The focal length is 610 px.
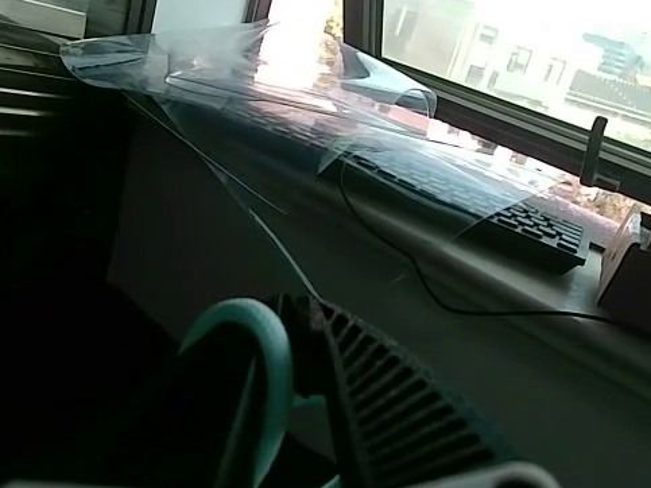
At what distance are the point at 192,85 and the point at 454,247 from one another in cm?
30.2

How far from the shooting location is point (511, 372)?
44.2 cm

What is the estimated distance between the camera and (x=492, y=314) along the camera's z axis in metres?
0.431

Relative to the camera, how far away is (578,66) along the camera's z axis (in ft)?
2.687

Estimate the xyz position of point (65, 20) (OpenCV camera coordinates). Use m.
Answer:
(-0.271, -0.233, 0.638)

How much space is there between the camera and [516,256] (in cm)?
45.8

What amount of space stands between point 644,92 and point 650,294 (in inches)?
19.81

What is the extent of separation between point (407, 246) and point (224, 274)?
0.848ft

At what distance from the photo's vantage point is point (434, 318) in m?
0.466

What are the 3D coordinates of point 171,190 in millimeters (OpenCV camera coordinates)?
(-172, -60, 685)

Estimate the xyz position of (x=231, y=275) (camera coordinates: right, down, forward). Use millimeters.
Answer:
(-100, 33, 650)

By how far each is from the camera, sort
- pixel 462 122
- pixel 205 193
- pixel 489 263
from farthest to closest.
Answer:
pixel 462 122 → pixel 205 193 → pixel 489 263

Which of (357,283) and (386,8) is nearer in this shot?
(357,283)

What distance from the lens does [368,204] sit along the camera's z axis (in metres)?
0.492

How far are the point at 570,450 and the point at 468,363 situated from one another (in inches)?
3.56

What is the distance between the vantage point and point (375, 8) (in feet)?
3.068

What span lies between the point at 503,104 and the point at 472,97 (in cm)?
4.8

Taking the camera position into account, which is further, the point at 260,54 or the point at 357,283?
the point at 260,54

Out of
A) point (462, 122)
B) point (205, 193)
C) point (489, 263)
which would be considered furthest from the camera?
point (462, 122)

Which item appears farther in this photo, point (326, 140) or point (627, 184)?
point (627, 184)

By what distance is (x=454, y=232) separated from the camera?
464 millimetres

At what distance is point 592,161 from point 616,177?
8.9 centimetres

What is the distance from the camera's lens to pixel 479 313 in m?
0.437
